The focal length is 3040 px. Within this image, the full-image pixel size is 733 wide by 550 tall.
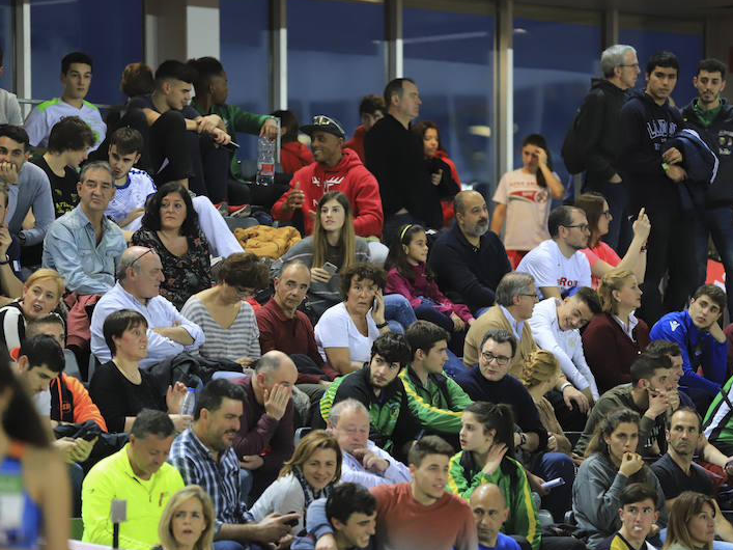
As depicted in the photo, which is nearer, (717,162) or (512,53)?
(717,162)

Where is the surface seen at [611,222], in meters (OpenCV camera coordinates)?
(1.92, -0.41, 23.81)

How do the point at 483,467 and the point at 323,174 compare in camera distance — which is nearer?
the point at 483,467

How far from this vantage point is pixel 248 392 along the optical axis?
15.4 meters

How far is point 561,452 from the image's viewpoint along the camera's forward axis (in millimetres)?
17270

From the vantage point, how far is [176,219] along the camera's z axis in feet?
58.8

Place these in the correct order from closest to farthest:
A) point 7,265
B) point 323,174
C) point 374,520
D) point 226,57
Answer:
point 374,520 < point 7,265 < point 323,174 < point 226,57

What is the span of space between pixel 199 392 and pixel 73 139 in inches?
210

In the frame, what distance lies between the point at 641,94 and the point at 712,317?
8.98ft

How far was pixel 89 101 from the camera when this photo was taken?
26619 mm

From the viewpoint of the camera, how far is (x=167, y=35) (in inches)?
1063

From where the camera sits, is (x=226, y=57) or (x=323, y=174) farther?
(x=226, y=57)

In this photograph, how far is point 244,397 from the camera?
46.1 feet

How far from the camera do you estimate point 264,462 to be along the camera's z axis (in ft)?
50.1

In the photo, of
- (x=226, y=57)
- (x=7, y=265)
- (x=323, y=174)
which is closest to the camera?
(x=7, y=265)

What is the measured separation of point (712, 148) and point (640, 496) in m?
7.64

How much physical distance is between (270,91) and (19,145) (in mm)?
10791

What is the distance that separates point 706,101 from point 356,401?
7971mm

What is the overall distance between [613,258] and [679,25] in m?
12.2

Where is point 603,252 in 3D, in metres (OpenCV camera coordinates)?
(1.77, -0.17, 22.63)

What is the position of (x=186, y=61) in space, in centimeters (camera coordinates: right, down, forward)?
(-158, -186, 2660)

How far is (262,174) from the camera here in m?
23.0

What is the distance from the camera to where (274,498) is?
14.0 meters
